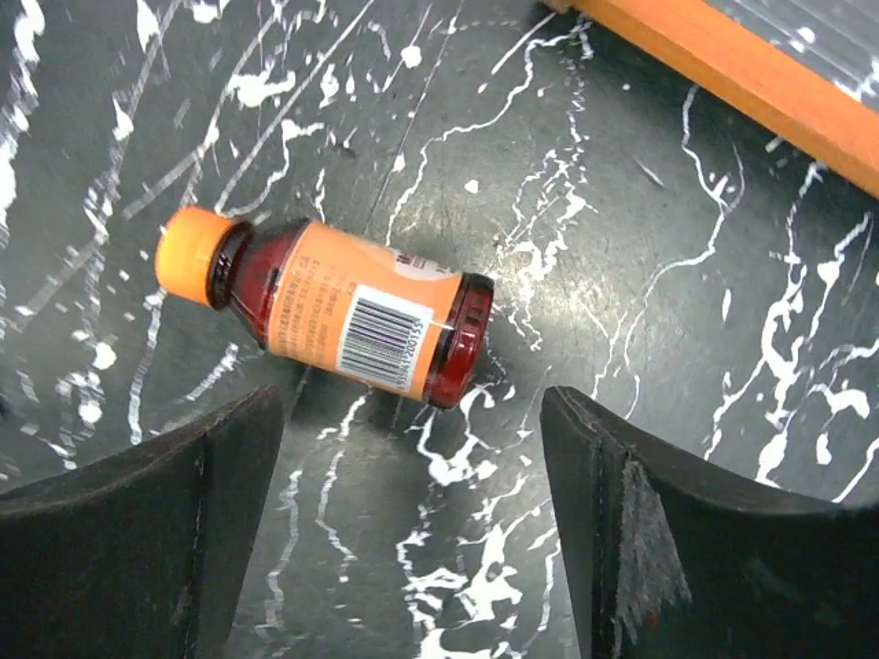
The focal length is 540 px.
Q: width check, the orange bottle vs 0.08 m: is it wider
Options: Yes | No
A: No
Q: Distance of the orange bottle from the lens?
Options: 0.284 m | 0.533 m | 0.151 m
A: 0.151 m
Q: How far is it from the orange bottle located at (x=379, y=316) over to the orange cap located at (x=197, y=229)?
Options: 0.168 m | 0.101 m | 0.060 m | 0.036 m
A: 0.060 m
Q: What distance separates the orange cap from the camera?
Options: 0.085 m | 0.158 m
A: 0.158 m
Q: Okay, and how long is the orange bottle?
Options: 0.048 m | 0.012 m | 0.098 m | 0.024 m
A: 0.098 m
